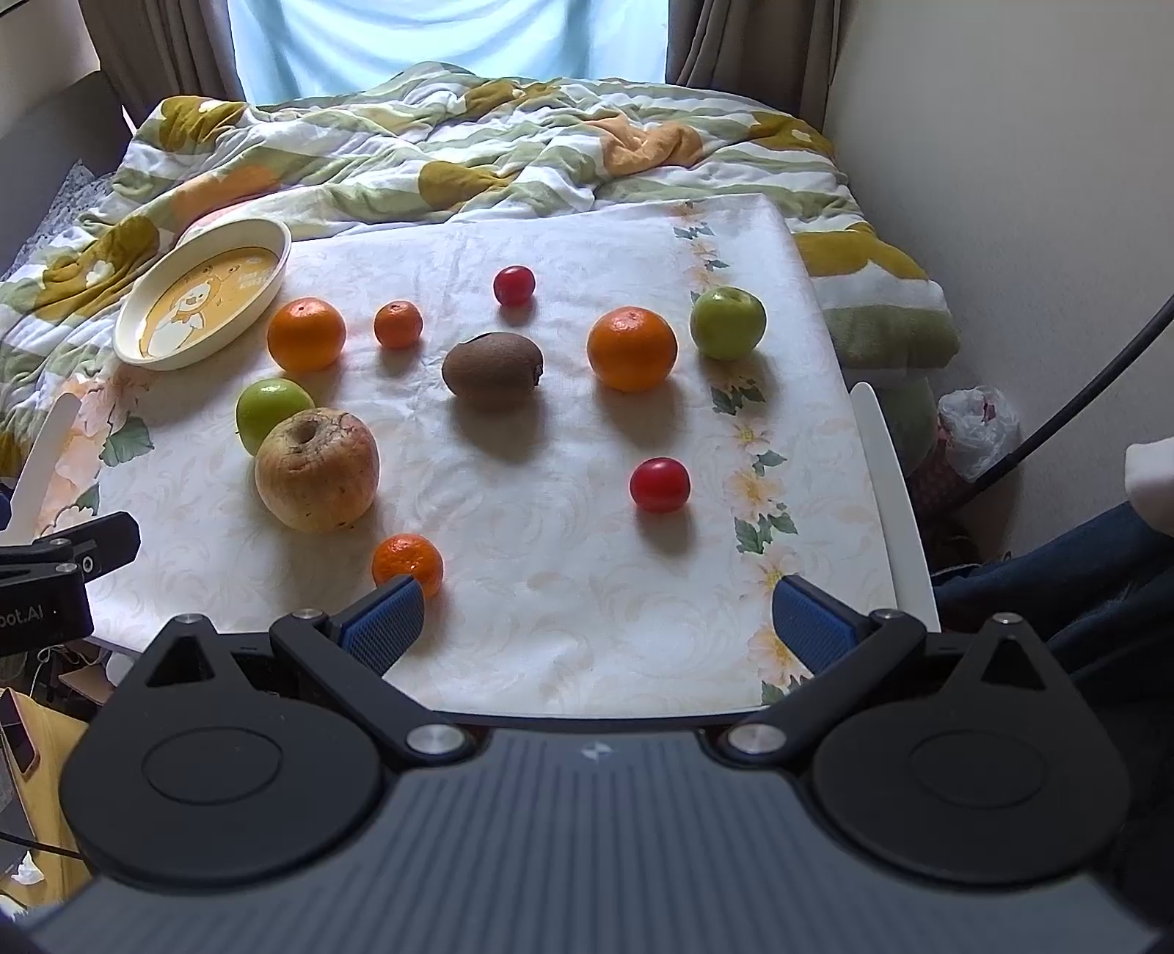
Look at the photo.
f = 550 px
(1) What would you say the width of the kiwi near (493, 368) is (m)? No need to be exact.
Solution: 0.06 m
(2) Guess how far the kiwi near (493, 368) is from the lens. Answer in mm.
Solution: 313 mm
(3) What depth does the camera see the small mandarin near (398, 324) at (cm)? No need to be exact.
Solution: 35 cm
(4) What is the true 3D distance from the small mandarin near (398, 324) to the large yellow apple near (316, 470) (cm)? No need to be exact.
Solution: 14 cm
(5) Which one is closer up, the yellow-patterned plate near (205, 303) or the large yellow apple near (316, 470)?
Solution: the large yellow apple
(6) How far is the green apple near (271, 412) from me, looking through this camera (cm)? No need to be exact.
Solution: 28 cm
